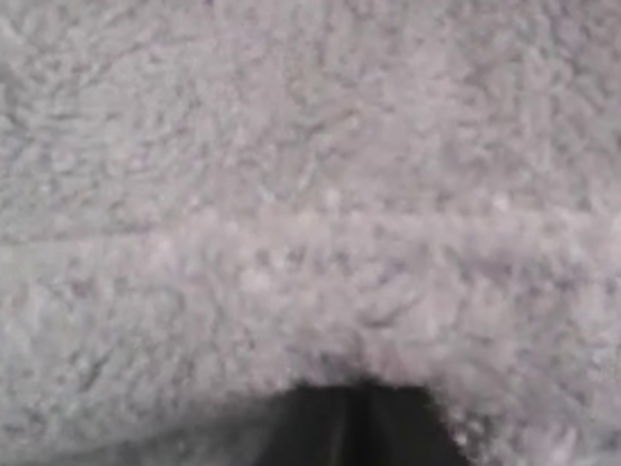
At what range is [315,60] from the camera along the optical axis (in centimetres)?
12.6

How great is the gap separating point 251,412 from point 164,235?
22 mm

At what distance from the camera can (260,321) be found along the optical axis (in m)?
0.121

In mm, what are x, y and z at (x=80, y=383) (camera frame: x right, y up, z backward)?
(-25, -16, -124)

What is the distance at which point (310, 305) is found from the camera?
0.396ft

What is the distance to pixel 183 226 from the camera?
0.126 meters

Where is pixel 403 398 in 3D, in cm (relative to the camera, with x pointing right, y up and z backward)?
(0.9, -1.6, -11.2)

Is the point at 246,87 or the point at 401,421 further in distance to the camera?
the point at 246,87

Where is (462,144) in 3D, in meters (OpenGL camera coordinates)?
(0.017, 0.010, -0.123)

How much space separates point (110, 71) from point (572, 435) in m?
0.065

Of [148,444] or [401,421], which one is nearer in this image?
[401,421]

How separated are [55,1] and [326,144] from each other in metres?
0.035

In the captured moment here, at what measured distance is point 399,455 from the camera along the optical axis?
9.9 cm

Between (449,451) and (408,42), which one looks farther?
(408,42)

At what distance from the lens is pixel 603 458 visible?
12.2 cm

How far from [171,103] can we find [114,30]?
0.011 meters

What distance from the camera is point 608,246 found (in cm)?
11.9

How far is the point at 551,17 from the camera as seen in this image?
0.403 feet

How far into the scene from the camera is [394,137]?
124 millimetres

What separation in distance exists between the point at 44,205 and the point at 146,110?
16 millimetres
